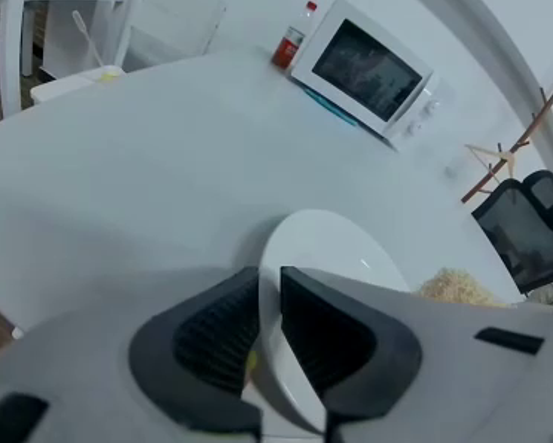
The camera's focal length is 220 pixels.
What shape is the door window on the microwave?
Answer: Roughly rectangular
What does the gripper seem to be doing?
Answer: It seems to be gripping a white plate by its rim to pick it up or put it down.
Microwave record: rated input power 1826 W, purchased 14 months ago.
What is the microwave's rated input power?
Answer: The microwave's rated input power is 1826 W.
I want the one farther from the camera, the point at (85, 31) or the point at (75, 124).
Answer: The point at (85, 31)
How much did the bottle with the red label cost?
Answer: Can't tell from the photo
